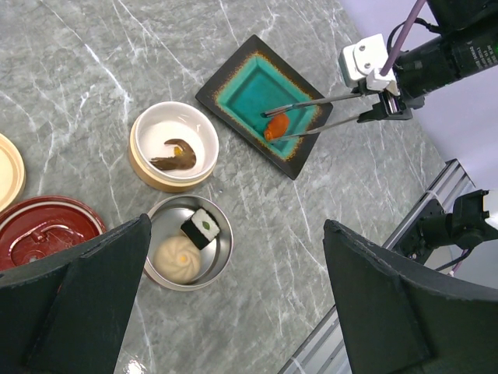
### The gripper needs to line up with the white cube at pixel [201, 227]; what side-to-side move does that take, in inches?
left by 2

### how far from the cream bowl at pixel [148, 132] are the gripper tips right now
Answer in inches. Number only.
12

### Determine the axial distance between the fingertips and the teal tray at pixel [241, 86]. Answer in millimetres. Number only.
387

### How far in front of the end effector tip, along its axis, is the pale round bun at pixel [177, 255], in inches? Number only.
3

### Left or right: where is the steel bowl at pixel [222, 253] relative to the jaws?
left

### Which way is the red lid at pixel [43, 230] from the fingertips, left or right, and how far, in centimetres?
left by 22

